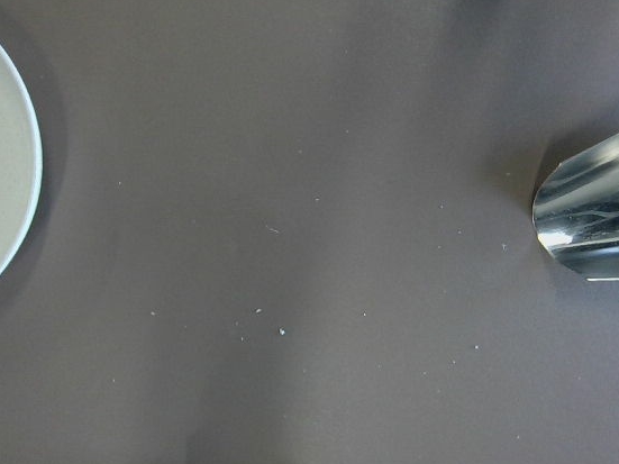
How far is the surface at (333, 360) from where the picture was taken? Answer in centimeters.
32.3 centimeters.
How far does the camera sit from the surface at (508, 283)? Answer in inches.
12.5 inches.
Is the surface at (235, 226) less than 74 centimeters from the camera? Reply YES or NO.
YES.
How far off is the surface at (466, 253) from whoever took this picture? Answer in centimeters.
31.7 centimeters.
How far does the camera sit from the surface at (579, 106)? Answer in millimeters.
310 millimeters.
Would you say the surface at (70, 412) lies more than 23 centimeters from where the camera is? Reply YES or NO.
YES.
